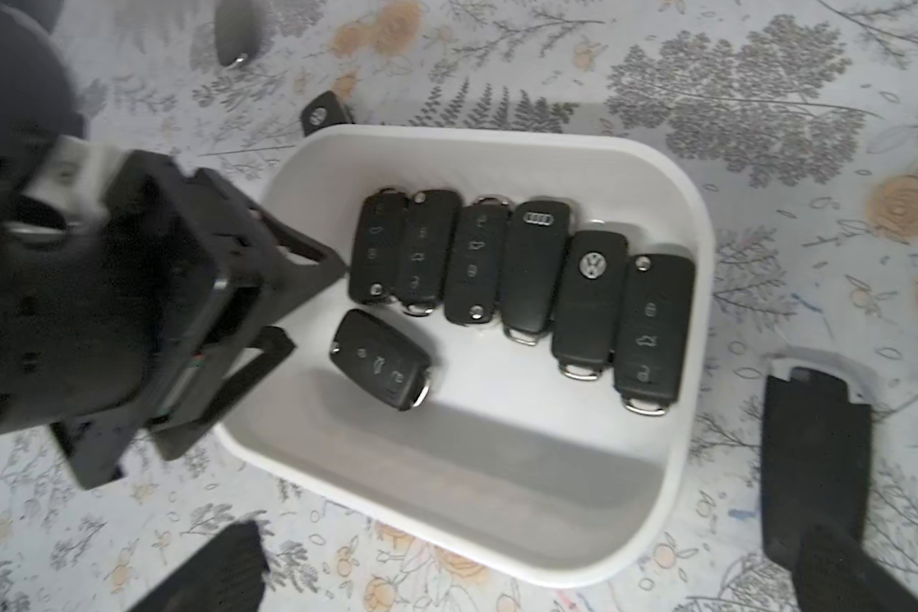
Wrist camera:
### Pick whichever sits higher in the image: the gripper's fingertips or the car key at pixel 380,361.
the car key at pixel 380,361

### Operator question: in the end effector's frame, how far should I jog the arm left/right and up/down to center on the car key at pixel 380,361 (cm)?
left by 8.3 and down by 10.4

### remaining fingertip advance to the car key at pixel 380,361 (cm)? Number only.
18.2

